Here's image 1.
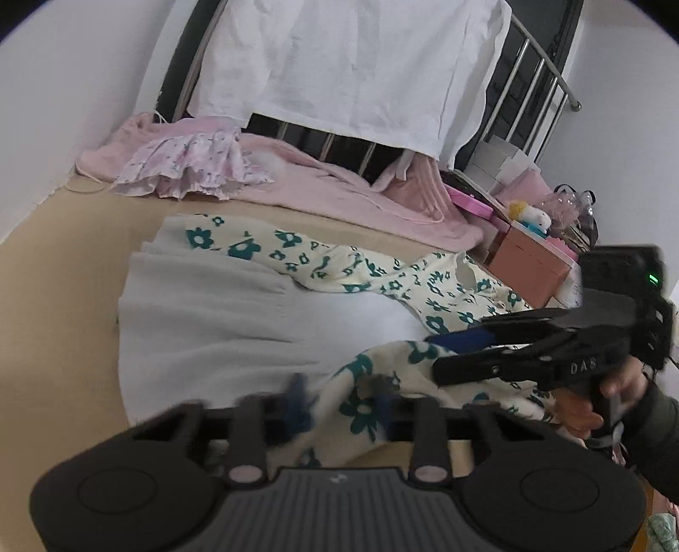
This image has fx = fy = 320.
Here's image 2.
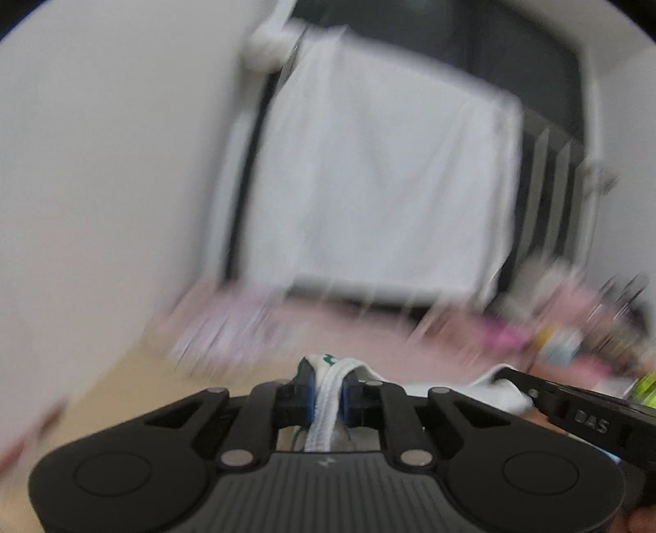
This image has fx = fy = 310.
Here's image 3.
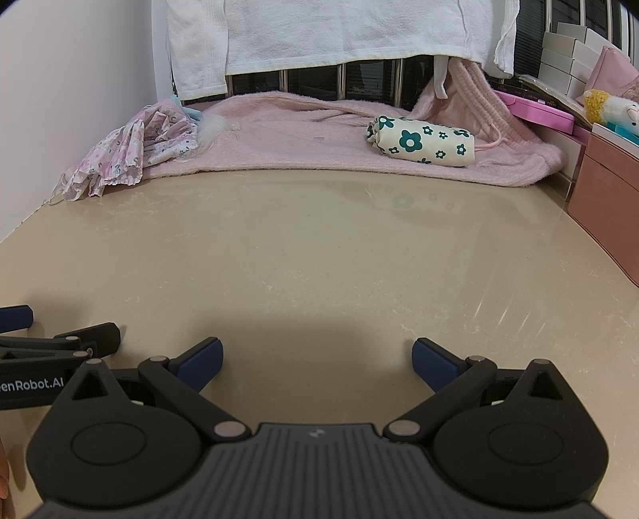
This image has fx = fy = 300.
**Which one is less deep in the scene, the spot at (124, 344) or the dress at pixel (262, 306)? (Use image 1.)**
The spot at (124, 344) is nearer.

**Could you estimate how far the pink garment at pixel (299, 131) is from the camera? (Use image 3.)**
Roughly 467 millimeters.

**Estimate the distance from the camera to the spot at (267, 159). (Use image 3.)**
Its depth is about 385 millimeters.

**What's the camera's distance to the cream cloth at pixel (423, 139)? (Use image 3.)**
About 359 millimeters from the camera.

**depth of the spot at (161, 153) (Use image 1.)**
326 millimeters, roughly.

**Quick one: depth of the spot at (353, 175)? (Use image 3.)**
About 372 millimeters from the camera.

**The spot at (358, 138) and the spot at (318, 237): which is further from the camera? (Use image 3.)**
The spot at (358, 138), it's more distant.

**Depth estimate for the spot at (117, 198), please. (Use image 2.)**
Approximately 378 millimeters.

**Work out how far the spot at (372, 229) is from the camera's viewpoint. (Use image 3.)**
Its depth is about 268 millimeters.

